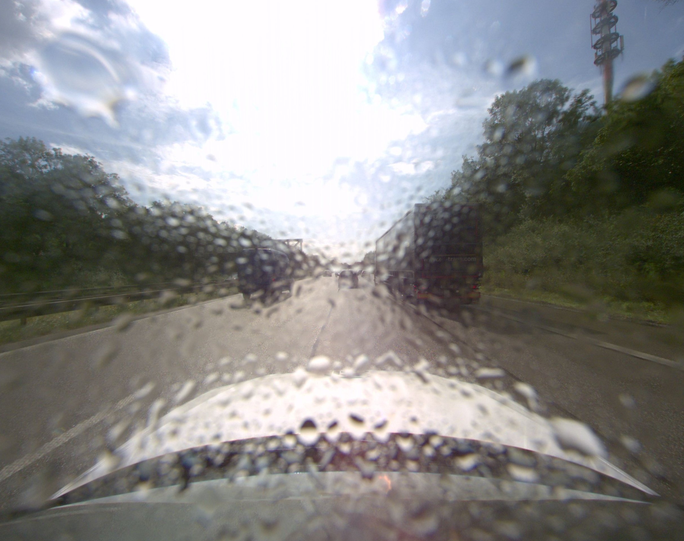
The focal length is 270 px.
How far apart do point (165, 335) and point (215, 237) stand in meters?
70.9

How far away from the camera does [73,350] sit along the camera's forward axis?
5.49 meters

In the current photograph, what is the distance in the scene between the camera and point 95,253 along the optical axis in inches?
1659

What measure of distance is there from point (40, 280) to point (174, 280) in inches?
801

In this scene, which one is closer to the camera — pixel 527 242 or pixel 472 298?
pixel 472 298

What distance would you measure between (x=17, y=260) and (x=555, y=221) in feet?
182

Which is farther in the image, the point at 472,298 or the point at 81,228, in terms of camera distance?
the point at 81,228

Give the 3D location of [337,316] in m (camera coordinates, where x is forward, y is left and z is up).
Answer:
(9.34, 0.16, -1.53)

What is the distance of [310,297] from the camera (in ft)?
52.2

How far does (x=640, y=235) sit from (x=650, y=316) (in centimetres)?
349

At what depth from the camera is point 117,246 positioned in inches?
1799

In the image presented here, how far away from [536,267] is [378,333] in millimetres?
15503

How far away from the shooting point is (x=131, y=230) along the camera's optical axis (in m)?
48.6

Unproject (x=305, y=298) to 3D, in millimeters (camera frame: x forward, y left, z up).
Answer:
(15287, 2053, -1527)

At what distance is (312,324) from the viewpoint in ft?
25.7

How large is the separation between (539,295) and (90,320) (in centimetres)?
1979

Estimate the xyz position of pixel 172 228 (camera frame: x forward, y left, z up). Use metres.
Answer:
(53.14, 33.10, 8.19)

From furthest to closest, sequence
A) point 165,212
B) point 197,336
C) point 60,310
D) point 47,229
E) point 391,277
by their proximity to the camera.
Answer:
point 165,212 → point 47,229 → point 391,277 → point 60,310 → point 197,336

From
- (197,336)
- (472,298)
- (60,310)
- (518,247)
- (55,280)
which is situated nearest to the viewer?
(197,336)

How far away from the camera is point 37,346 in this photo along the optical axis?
583cm

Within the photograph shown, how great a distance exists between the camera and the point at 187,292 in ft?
44.1

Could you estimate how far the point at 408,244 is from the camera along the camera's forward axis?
1136 cm

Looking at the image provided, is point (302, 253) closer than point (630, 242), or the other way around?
point (630, 242)
